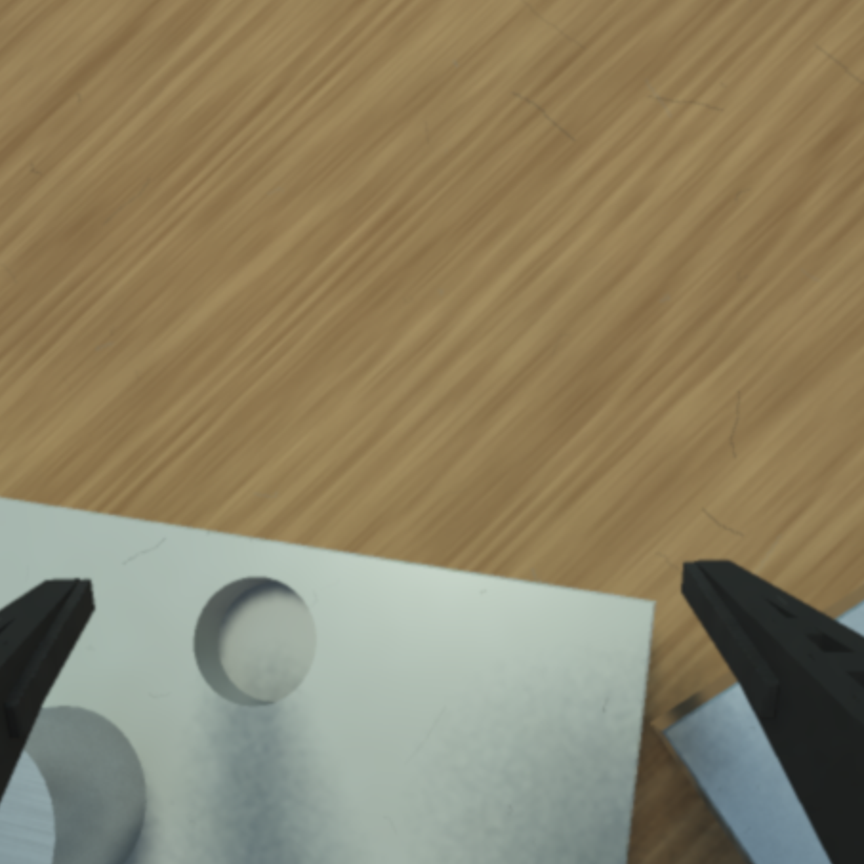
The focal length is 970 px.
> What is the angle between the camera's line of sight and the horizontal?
about 77°
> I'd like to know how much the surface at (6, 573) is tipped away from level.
about 0°
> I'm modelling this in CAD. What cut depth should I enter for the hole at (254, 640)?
about 1.5 centimeters
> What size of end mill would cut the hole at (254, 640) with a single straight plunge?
about 2.4 centimeters
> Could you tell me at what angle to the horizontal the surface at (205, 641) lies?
about 90°
